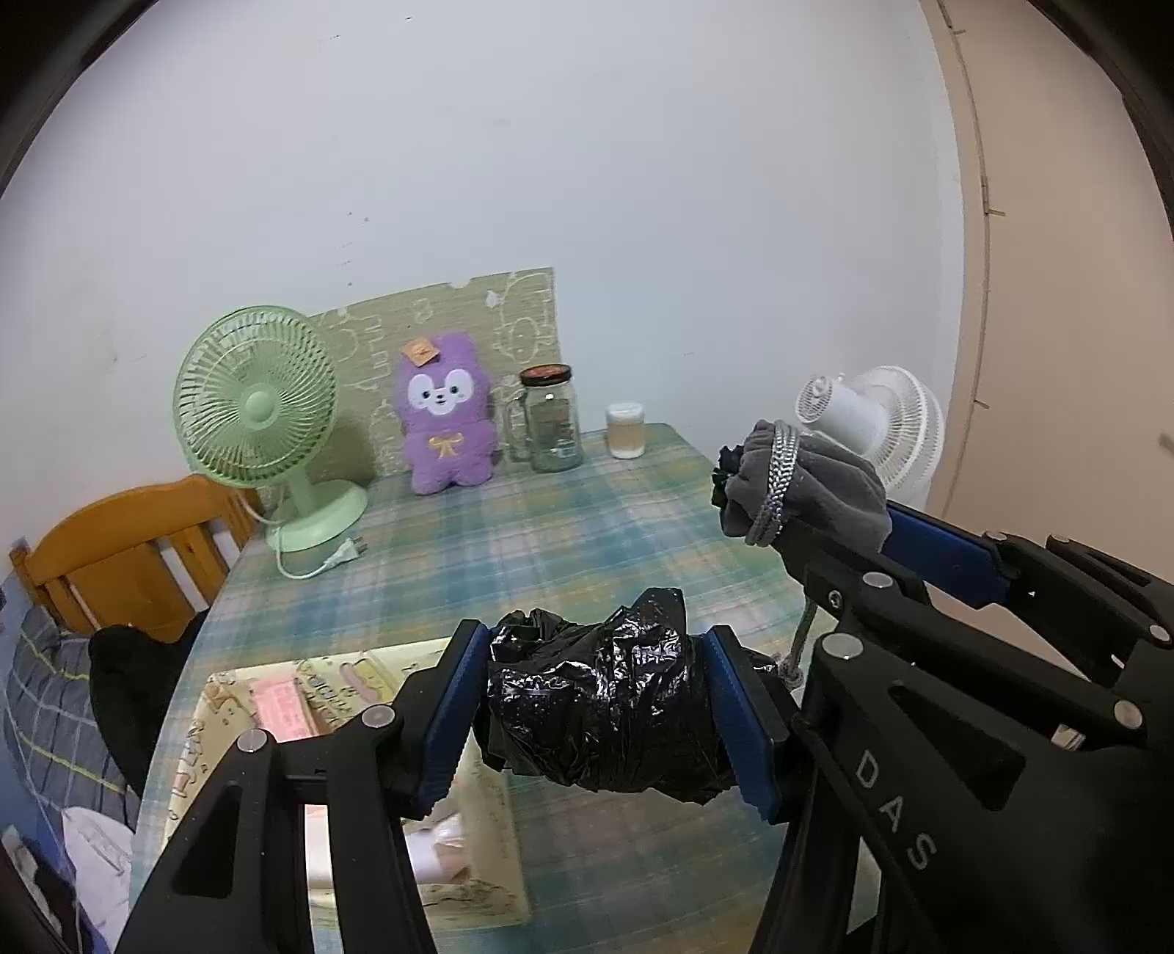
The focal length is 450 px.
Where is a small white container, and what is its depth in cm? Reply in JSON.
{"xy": [626, 431], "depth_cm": 63.7}
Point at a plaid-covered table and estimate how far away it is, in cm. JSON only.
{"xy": [514, 544], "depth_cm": 49.7}
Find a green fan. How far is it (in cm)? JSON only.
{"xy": [257, 419], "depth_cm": 38.9}
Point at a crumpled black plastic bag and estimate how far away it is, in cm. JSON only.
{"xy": [602, 712], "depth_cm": 9.9}
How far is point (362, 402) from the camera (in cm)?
61.9
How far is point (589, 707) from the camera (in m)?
0.100
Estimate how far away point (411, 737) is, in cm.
7.0
